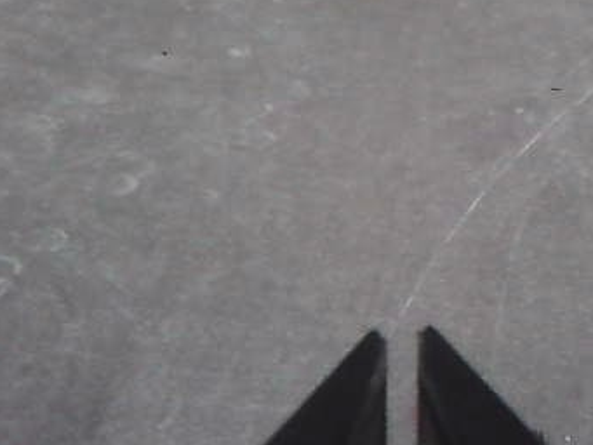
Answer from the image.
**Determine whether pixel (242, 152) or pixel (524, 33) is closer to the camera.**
Pixel (242, 152)

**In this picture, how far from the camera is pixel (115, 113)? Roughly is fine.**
~39 cm

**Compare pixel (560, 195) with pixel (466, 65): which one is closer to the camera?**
Pixel (560, 195)

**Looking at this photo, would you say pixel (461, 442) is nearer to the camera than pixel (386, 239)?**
Yes

